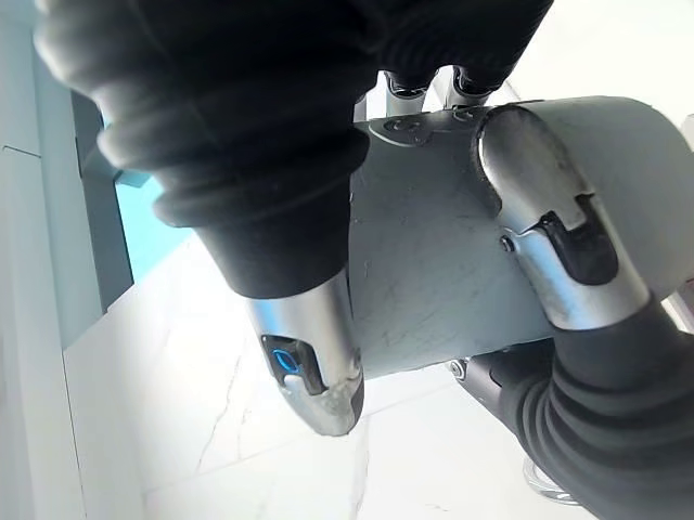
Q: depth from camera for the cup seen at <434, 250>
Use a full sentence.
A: The cup seen at <434, 250> sits 0.091 meters from the camera.
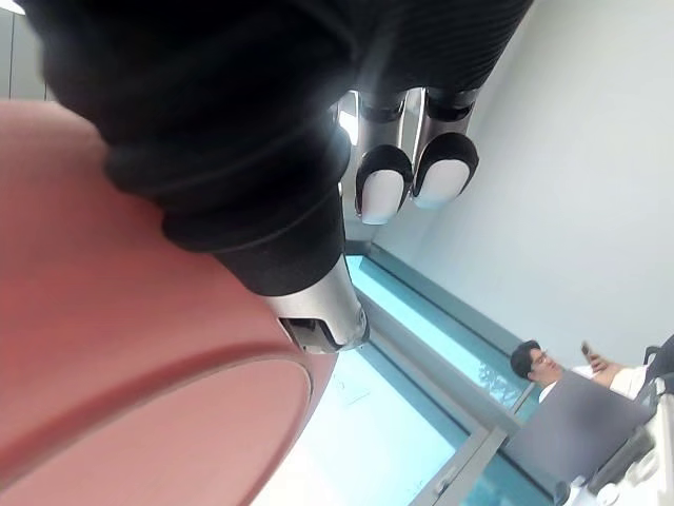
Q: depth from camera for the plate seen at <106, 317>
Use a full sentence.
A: The plate seen at <106, 317> sits 0.066 meters from the camera.
